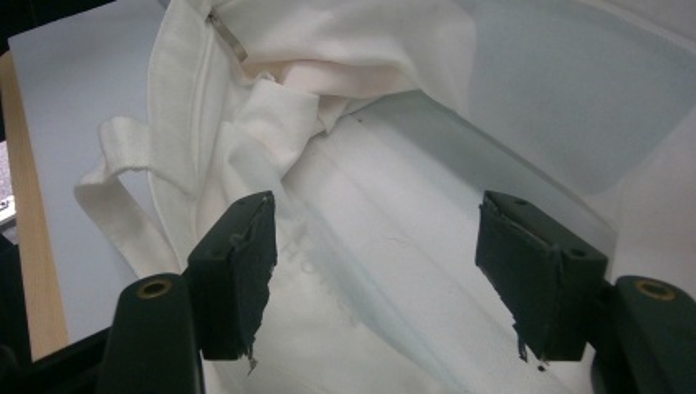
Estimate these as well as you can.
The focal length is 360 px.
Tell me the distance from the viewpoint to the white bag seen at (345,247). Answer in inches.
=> approximately 8.2 inches
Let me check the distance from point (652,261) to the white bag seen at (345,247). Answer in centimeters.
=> approximately 14.3 centimeters
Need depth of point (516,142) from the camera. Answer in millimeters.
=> approximately 202 millimeters
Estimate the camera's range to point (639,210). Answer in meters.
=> approximately 0.164 meters
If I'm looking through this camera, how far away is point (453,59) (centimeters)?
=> approximately 20.4 centimeters
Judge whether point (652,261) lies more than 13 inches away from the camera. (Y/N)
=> N
